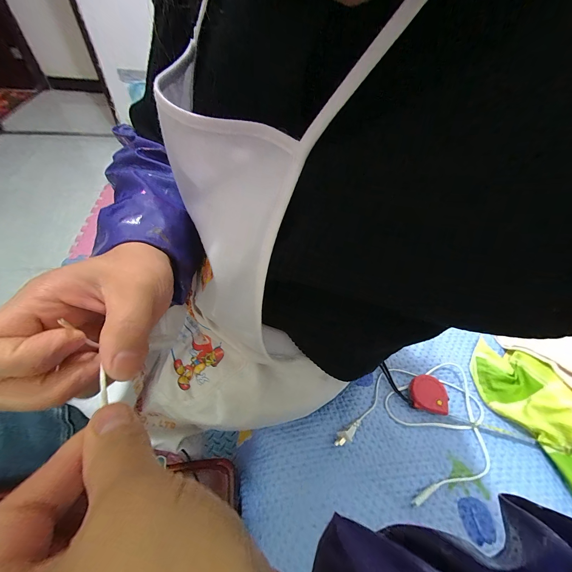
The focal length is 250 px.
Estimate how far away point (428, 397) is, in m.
0.437
